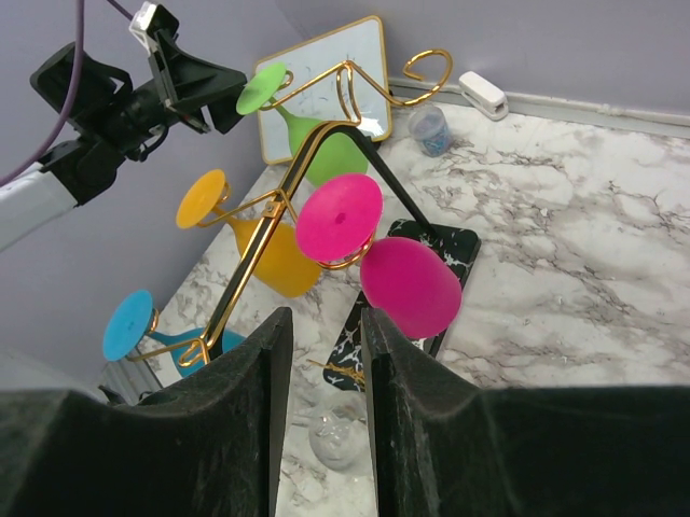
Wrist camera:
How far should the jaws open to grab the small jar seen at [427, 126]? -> Roughly 0.053 metres.
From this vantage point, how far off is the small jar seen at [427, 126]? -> It's about 0.658 metres away.
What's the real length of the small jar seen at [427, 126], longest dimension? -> Probably 0.079 metres.
